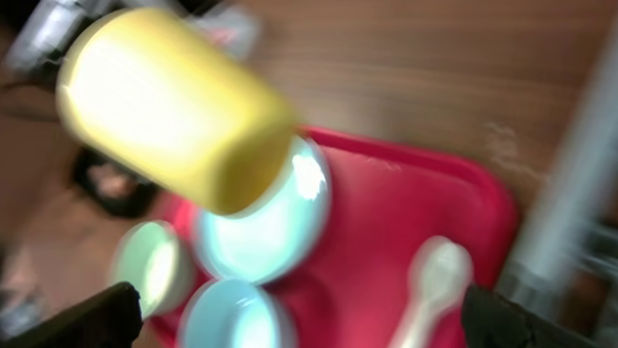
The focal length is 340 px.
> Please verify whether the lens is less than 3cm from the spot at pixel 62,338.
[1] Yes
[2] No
[2] No
